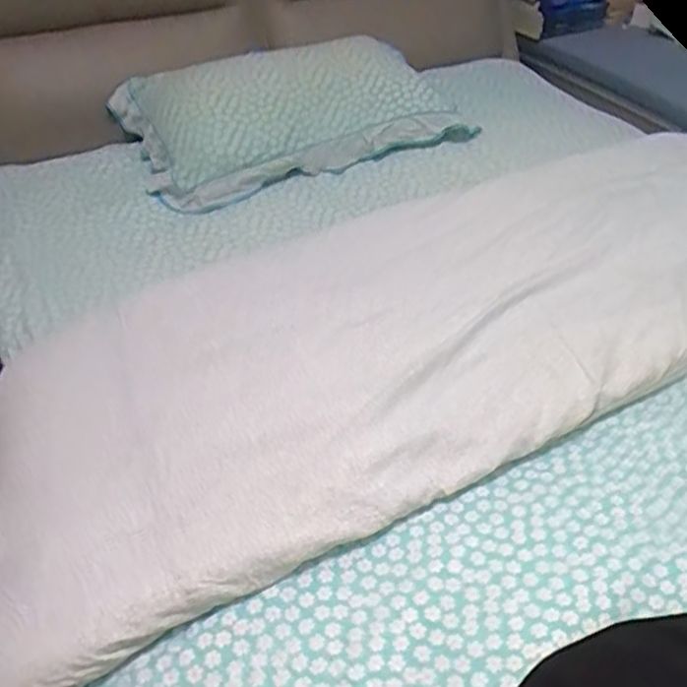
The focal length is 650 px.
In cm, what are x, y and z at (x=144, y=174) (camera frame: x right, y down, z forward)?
(-45.2, -38.3, 148.4)

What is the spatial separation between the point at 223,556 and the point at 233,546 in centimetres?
1.5

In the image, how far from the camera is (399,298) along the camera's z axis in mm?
1047

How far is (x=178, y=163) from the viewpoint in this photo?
4.638 ft

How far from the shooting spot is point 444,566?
0.727m

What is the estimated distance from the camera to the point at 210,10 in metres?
1.668

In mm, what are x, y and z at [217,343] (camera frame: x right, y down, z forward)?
(-187, -1, 969)

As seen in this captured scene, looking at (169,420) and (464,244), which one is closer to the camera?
(169,420)

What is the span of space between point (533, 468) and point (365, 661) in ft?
1.091

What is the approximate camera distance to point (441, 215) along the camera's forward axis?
4.056 feet

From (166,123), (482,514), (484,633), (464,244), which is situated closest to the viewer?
(484,633)

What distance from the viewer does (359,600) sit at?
705mm

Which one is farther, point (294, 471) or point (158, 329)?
point (158, 329)

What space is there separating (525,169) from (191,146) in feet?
2.409

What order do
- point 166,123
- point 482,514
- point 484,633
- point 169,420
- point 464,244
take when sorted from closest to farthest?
1. point 484,633
2. point 482,514
3. point 169,420
4. point 464,244
5. point 166,123

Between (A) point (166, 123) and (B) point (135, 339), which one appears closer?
(B) point (135, 339)

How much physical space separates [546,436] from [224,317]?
0.507 meters

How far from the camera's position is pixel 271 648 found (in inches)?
26.53

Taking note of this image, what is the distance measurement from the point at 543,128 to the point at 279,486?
1218mm

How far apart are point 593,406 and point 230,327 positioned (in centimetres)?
53.2

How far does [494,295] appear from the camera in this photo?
104.1 centimetres

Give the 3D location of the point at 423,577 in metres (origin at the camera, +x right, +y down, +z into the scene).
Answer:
(0.088, 0.257, 0.719)

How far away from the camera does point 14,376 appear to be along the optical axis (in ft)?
3.321
